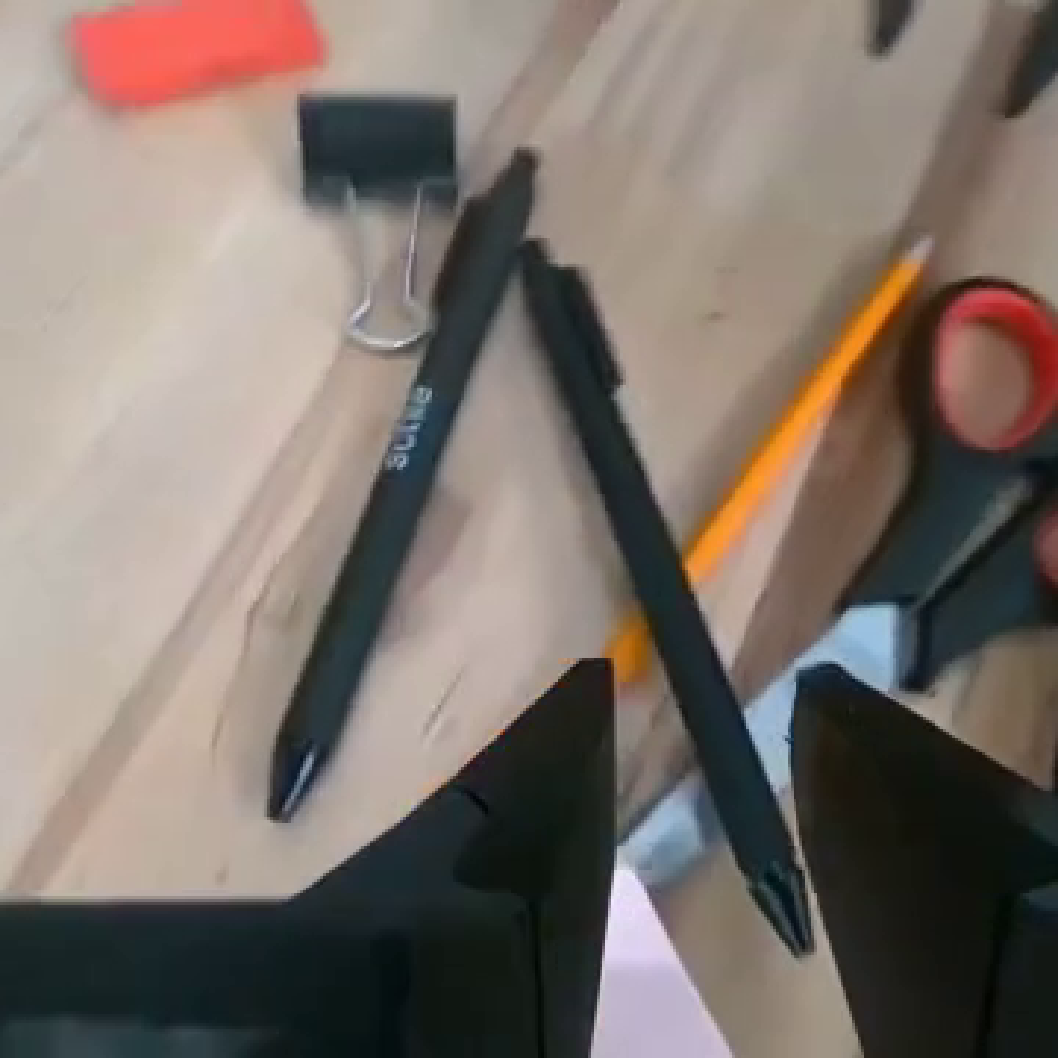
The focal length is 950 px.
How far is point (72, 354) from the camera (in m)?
0.18
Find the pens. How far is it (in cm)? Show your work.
Pixel: (650, 589)
Opposite edges: (536, 241), (799, 955)
Apparent size = √((799 - 536)² + (955 - 241)²) = 761 px
True size ≈ 14.3 cm
Depth = focal length · true size / apparent size = 950 · 14.3 / 761 = 17.9 cm
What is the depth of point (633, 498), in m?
0.17
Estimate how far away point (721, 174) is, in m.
0.22
